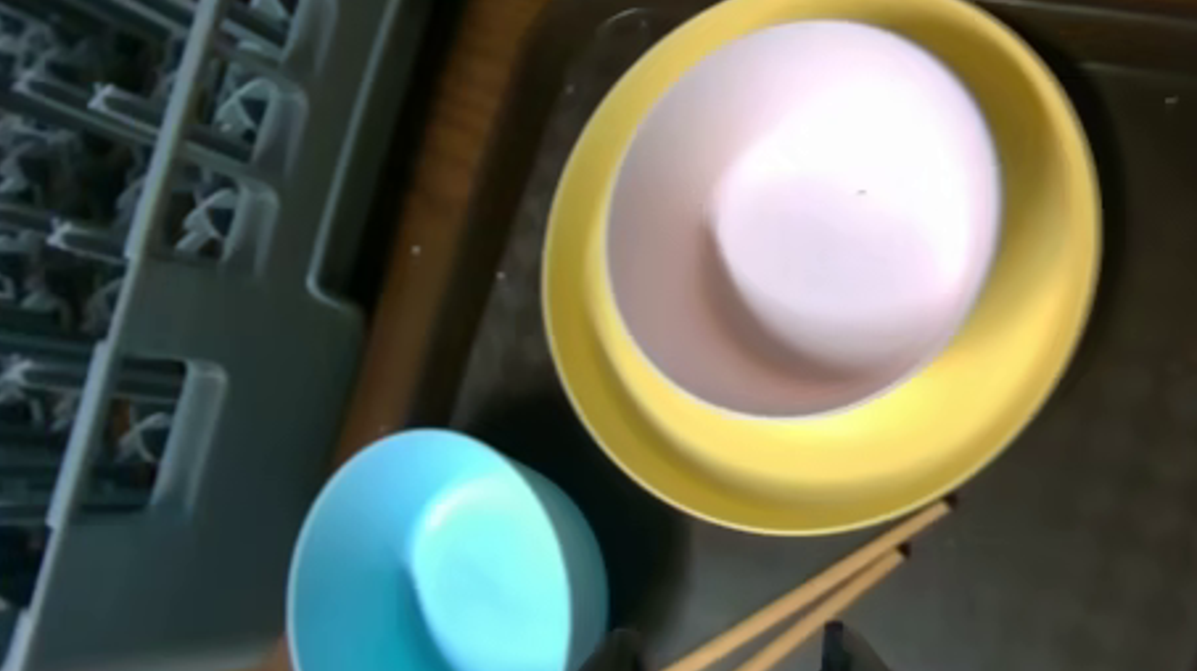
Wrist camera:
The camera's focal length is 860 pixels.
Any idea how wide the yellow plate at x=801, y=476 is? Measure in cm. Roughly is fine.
roughly 19 cm
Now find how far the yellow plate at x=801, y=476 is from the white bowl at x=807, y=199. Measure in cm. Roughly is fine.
About 10 cm.
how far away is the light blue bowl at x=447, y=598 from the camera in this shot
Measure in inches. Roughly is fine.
Depth: 13 in.
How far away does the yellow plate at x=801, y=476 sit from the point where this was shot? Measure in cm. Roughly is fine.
About 29 cm from the camera.
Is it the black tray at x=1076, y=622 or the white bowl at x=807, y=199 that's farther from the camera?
The more distant is the white bowl.
